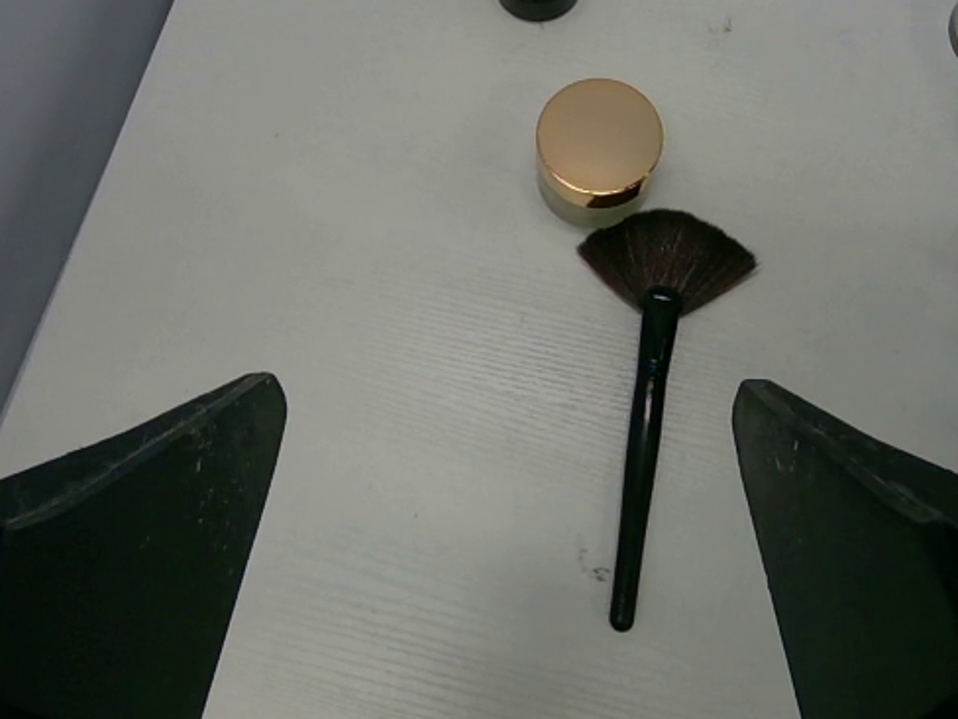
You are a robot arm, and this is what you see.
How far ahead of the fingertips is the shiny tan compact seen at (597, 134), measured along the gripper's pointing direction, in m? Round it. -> About 0.18 meters along the axis.
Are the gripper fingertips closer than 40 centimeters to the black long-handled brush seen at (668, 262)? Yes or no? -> yes
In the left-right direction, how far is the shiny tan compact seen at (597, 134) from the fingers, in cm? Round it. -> Estimate: 3 centimeters to the right.
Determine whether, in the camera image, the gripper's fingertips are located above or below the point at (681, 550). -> In the camera image, the gripper's fingertips are above the point at (681, 550).
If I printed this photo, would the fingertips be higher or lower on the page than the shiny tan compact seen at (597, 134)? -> The fingertips are lower in the photo.
